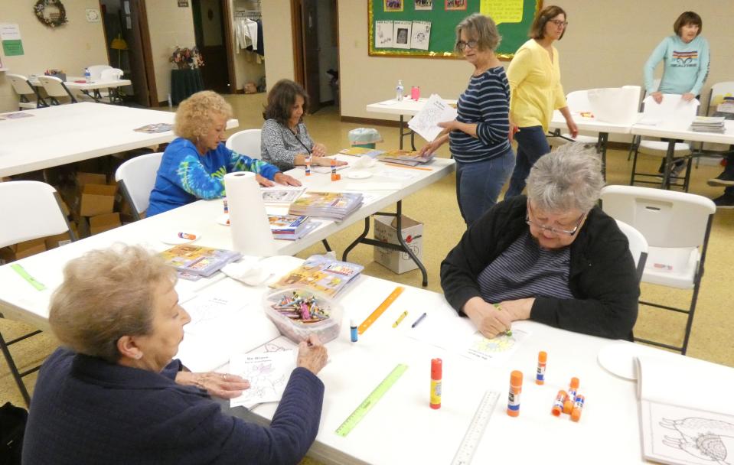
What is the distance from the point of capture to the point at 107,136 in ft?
12.5

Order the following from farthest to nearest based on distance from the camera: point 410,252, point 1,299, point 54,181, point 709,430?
point 54,181
point 410,252
point 1,299
point 709,430

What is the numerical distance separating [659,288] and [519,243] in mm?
1920

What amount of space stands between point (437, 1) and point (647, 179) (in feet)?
11.3

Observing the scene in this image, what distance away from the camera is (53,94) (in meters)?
6.31

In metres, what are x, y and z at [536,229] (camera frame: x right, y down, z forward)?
(0.50, -0.01, 1.60)

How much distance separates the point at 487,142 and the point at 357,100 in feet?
18.2

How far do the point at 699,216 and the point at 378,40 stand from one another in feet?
19.9

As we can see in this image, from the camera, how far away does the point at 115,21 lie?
956 cm

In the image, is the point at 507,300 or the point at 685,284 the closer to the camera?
the point at 507,300

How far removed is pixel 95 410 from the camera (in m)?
0.92

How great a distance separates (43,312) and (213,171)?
4.49 feet

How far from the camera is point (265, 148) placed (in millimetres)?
3225

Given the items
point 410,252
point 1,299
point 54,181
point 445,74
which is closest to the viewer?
point 1,299

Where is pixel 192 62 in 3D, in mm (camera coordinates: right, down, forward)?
(-3188, -3111, 9867)

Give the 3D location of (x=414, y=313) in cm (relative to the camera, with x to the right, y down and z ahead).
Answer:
(14, 24, 161)

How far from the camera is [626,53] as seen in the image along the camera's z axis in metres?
6.00

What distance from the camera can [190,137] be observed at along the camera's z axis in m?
2.63

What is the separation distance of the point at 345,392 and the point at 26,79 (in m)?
7.09

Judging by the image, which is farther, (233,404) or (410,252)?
(410,252)

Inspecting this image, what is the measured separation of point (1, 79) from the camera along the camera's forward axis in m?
7.47

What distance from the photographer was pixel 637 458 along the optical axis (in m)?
1.05

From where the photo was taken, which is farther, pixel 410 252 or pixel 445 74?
pixel 445 74
